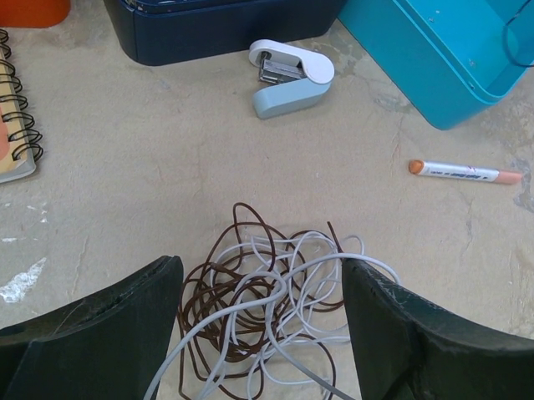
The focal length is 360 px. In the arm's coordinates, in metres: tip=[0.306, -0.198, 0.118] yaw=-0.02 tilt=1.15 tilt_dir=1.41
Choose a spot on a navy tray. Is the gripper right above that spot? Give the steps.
Navy tray: at (176, 30)
Where the gripper would land: (221, 281)
Gap right in the picture ≈ -0.045 m
Gap up in the picture ≈ 0.158 m
Picture right, in the arm's axes = (cos(yaw), sin(yaw)) = (cos(-0.02), sin(-0.02)) = (1.000, -0.020)
Picture up, in the arm's axes = (-sin(yaw), cos(yaw)) = (0.020, 1.000)
Move = gap right · picture right + gap up · picture up = -0.045 · (1.000, -0.020) + 0.158 · (0.020, 1.000) = (-0.042, 0.159) m
Goal = tip + move = (0.306, -0.198) + (-0.042, 0.159) = (0.264, -0.039) m
Length of the move = √((-0.042)² + 0.159²) = 0.164 m
Lined up (within 0.02 m)? 0.164 ≥ 0.02, so no
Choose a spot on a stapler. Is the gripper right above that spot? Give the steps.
Stapler: at (297, 69)
Where the gripper would land: (221, 281)
Gap right in the picture ≈ 0.046 m
Gap up in the picture ≈ 0.161 m
Picture right, in the arm's axes = (cos(yaw), sin(yaw)) = (cos(-0.02), sin(-0.02)) = (1.000, -0.020)
Picture up, in the arm's axes = (-sin(yaw), cos(yaw)) = (0.020, 1.000)
Move = gap right · picture right + gap up · picture up = 0.046 · (1.000, -0.020) + 0.161 · (0.020, 1.000) = (0.049, 0.160) m
Goal = tip + move = (0.306, -0.198) + (0.049, 0.160) = (0.355, -0.038) m
Length of the move = √(0.049² + 0.160²) = 0.167 m
Lined up (within 0.02 m)? 0.167 ≥ 0.02, so no
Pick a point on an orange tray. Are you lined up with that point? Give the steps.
Orange tray: at (31, 15)
Where the gripper would land: (221, 281)
Gap right in the picture ≈ -0.137 m
Gap up in the picture ≈ 0.165 m
Picture right, in the arm's axes = (cos(yaw), sin(yaw)) = (cos(-0.02), sin(-0.02)) = (1.000, -0.020)
Picture up, in the arm's axes = (-sin(yaw), cos(yaw)) = (0.020, 1.000)
Move = gap right · picture right + gap up · picture up = -0.137 · (1.000, -0.020) + 0.165 · (0.020, 1.000) = (-0.134, 0.168) m
Goal = tip + move = (0.306, -0.198) + (-0.134, 0.168) = (0.172, -0.030) m
Length of the move = √((-0.134)² + 0.168²) = 0.215 m
Lined up (within 0.02 m)? 0.215 ≥ 0.02, so no
